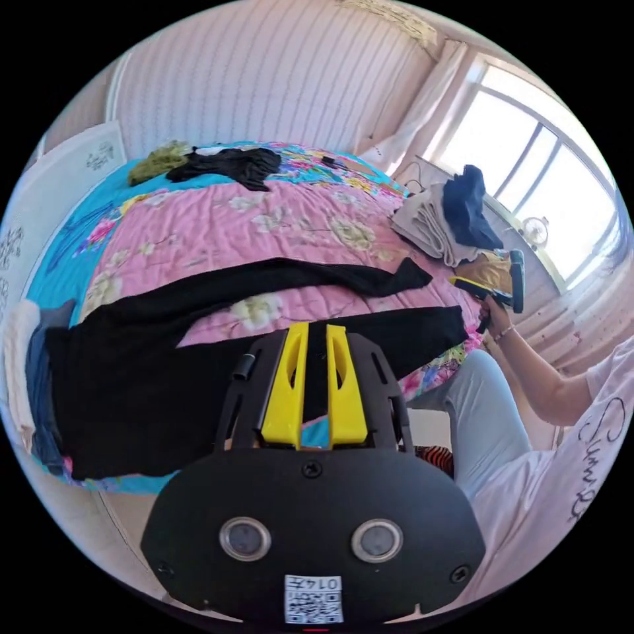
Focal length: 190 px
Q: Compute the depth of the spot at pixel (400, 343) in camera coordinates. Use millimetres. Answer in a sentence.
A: The camera is separated from the spot at pixel (400, 343) by 461 mm.
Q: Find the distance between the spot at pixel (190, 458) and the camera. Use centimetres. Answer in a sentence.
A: The spot at pixel (190, 458) is at a depth of 22.5 cm.
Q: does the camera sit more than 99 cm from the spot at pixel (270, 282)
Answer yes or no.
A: no
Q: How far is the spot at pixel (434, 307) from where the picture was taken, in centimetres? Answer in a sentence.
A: The estimated depth of the spot at pixel (434, 307) from the camera is 57.2 cm.
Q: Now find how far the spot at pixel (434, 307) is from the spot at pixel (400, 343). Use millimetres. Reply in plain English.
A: Straight-line distance, the spot at pixel (400, 343) to the spot at pixel (434, 307): 243 mm.
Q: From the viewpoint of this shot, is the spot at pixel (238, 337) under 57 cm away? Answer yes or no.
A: yes
